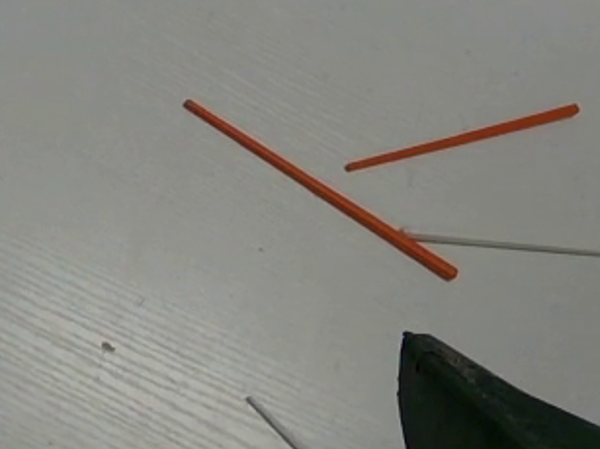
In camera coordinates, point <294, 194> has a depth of 44.7 centimeters.
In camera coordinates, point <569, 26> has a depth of 58.4 centimeters.
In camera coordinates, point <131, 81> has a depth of 43.2 centimeters.
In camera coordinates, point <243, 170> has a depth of 43.9 centimeters.
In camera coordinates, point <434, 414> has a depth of 12.6 centimeters.
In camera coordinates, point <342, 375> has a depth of 41.9 centimeters.
